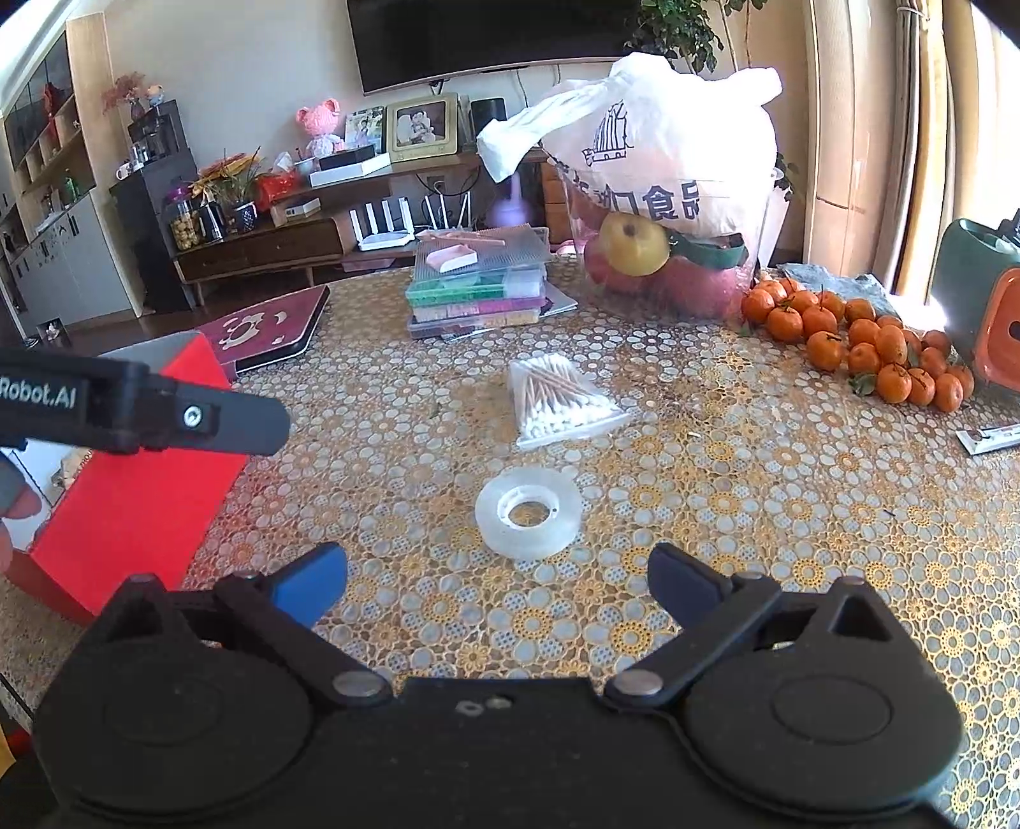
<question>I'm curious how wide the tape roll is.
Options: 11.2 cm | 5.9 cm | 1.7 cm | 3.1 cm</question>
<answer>5.9 cm</answer>
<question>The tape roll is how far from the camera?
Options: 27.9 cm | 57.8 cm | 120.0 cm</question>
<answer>27.9 cm</answer>
